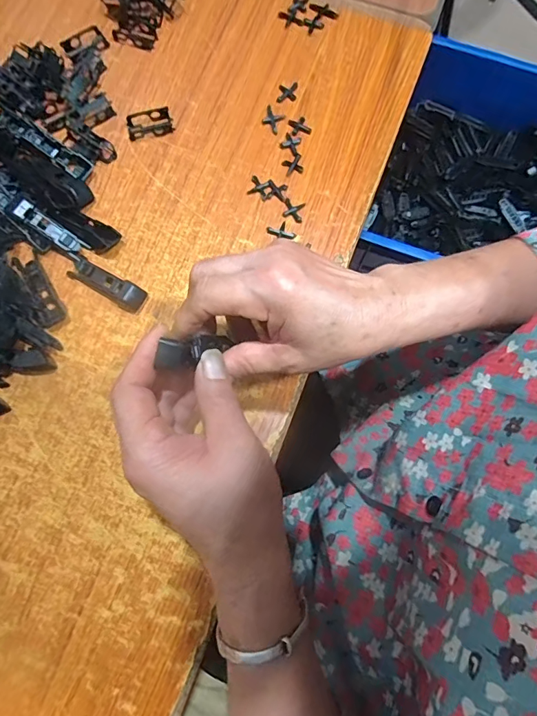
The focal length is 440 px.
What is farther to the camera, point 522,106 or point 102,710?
point 522,106

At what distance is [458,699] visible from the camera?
0.191 m

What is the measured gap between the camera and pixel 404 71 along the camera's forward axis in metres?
0.397

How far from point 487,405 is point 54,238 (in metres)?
0.342

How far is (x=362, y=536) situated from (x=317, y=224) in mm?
252

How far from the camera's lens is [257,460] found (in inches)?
9.11

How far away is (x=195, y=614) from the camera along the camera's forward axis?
0.995 feet

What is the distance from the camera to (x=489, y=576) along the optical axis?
0.679 ft

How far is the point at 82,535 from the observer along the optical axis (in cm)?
31.7

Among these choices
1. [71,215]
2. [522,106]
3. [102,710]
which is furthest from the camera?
[522,106]

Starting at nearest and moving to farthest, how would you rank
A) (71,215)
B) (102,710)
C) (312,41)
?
(102,710), (71,215), (312,41)

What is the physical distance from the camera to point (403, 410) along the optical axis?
384 mm

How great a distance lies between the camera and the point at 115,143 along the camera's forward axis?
38.7 cm

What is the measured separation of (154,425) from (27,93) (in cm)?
34.1

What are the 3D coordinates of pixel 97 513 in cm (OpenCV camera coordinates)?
(-12.6, 11.4, 32.1)

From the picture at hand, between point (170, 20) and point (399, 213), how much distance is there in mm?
523

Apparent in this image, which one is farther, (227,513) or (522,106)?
(522,106)

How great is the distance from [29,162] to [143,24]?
181 mm

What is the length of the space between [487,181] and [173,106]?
679 millimetres

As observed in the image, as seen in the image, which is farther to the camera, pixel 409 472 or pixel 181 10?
pixel 181 10

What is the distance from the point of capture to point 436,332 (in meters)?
0.269

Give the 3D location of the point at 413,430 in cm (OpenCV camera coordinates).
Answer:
(10.2, 5.1, 30.6)

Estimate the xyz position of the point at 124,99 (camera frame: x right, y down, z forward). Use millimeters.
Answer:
(-130, -235, 396)
